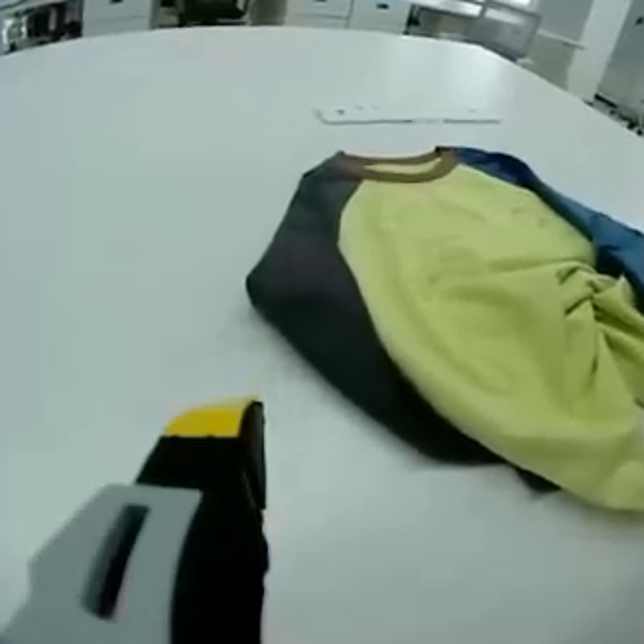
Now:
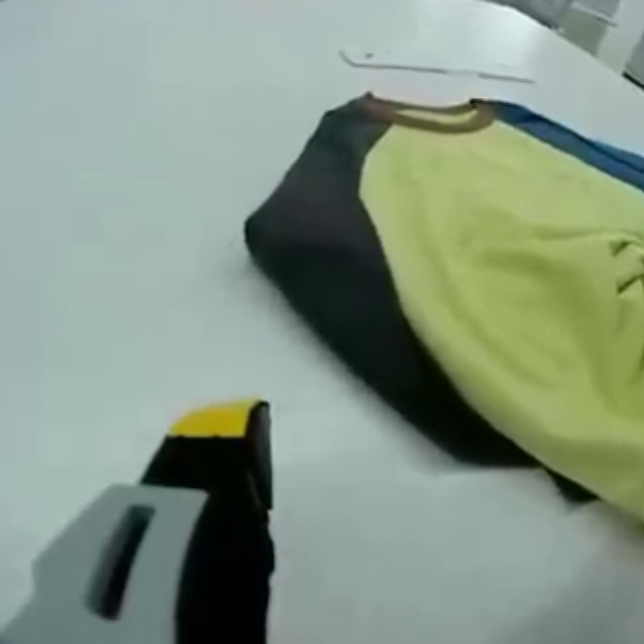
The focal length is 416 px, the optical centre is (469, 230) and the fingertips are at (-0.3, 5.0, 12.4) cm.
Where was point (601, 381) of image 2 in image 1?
[556, 389]
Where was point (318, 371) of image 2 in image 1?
[312, 396]
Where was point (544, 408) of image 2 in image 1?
[504, 414]
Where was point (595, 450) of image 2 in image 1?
[551, 446]
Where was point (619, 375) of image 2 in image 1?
[572, 383]
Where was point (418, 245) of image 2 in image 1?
[392, 286]
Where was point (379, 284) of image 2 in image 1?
[359, 322]
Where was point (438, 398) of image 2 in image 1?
[413, 411]
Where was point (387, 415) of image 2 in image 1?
[373, 428]
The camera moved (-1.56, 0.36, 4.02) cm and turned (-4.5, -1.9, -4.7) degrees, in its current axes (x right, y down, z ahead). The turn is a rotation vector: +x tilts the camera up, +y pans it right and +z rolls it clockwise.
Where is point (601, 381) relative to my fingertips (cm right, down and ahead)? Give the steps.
Same point in image 1: (556, 389)
Lens distortion: too large to triangulate
Estimated depth ≈ 19.2 cm
Right of the camera ≈ 6.6 cm
Down from the camera ≈ 7.6 cm
From the fingertips = (right, down, depth) - fingertips = (6.6, 7.6, 19.2) - (-0.3, 5.0, 12.4) = (6.9, 2.6, 6.8) cm
Is that point where the fingertips would close? no
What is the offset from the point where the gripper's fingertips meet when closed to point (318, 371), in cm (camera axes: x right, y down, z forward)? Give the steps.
Same point in image 1: (312, 396)
Lens distortion: too large to triangulate
Estimated depth ≈ 16.8 cm
Right of the camera ≈ -6.7 cm
Down from the camera ≈ 6.2 cm
From the fingertips = (right, down, depth) - fingertips = (-6.7, 6.2, 16.8) - (-0.3, 5.0, 12.4) = (-6.4, 1.2, 4.4) cm
Is that point where the fingertips would close? no
